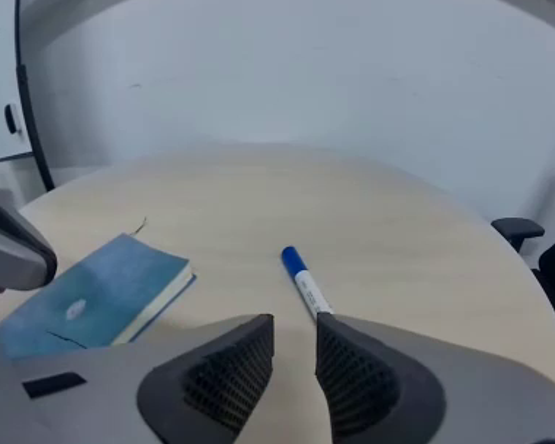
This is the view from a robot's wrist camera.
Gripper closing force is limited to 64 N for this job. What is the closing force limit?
The closing force limit is 64 N.
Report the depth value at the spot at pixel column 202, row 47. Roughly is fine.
around 23 inches
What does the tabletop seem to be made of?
It seems to be made of pale wood or a wood-look laminate.
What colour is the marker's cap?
Blue
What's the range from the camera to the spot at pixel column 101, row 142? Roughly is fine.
around 34 inches
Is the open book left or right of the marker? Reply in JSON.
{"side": "left", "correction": "The book is closed, not open."}
